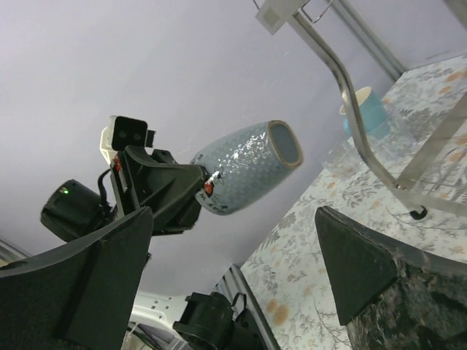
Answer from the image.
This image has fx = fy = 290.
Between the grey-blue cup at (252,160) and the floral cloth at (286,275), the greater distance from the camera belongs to the floral cloth.
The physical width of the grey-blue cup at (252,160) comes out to 5.9 cm.
